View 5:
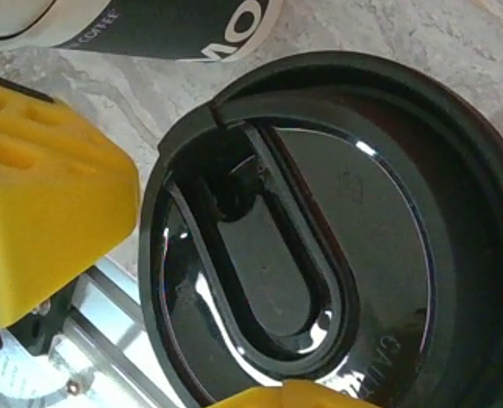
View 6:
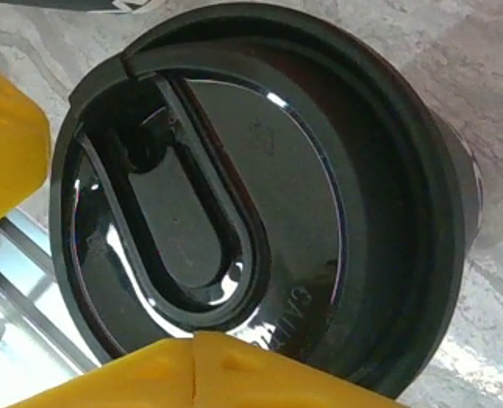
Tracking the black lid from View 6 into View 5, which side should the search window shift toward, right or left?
right

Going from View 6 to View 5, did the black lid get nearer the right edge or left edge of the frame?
right edge

